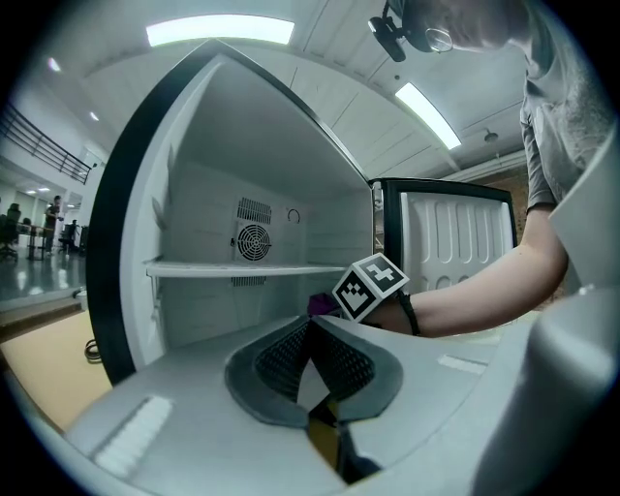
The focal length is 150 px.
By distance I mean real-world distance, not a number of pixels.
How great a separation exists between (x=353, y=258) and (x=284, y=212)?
8.66 inches

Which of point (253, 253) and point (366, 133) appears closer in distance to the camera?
point (253, 253)

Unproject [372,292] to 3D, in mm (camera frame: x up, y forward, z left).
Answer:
(-58, 170, -79)

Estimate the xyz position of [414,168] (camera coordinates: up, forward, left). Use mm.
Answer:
(1517, 2297, -2041)

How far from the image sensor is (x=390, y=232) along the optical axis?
298 mm

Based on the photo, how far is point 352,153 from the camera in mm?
2288

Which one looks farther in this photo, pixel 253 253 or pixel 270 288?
pixel 270 288

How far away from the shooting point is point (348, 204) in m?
0.370

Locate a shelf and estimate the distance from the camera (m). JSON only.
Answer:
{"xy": [243, 270], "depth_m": 0.137}

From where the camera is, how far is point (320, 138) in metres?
0.189

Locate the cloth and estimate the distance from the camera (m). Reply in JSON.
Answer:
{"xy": [322, 305], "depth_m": 0.313}

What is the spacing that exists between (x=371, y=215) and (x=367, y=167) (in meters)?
2.922

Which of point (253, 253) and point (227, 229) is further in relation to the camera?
point (253, 253)

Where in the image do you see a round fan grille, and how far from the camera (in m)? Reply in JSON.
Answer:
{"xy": [253, 242], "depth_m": 0.317}

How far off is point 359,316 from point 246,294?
246 mm

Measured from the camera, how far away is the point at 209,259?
253 mm

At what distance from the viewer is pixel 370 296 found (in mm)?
171

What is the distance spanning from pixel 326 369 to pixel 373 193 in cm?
36.5

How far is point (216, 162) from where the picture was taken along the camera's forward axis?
230mm

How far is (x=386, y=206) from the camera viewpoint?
0.308 meters
